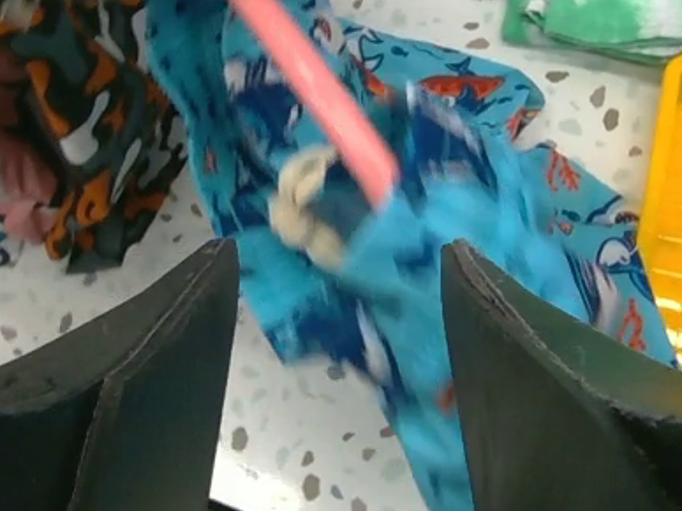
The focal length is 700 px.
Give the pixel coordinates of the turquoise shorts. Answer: (504, 242)
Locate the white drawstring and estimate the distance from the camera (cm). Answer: (291, 215), 29 centimeters
